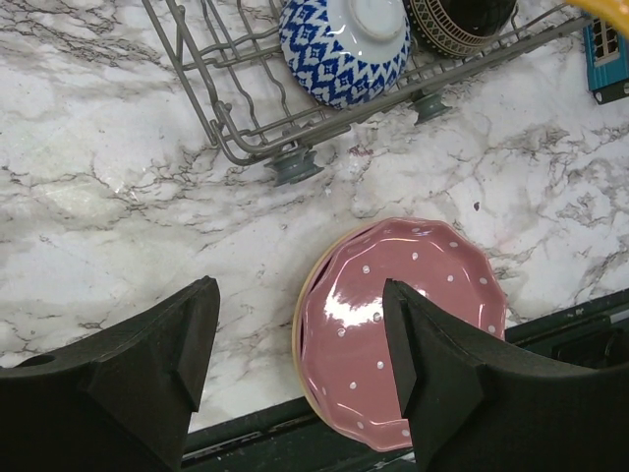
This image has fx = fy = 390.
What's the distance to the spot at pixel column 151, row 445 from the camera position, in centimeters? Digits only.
9.1
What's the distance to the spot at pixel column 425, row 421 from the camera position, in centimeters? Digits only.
9.8
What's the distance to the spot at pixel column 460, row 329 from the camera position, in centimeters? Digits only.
9.3
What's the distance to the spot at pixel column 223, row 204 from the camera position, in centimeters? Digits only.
31.4
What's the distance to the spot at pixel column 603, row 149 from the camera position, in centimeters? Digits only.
48.5
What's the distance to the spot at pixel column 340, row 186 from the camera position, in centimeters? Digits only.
35.2
